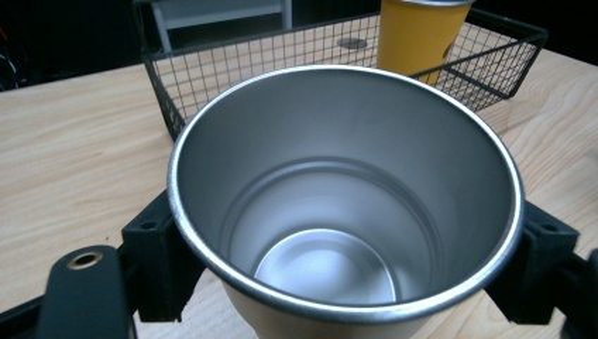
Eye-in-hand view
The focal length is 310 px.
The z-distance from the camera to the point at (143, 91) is 36.7 cm.
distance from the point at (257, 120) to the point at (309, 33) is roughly 49.1 cm
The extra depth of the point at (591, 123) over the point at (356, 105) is 23.7 cm.
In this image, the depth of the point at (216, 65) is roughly 41.7 cm.
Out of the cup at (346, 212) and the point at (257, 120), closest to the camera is the point at (257, 120).
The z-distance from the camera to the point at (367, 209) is 10.8 cm.
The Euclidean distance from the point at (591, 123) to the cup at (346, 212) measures 37.6 cm.
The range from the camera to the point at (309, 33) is 52.5 cm.
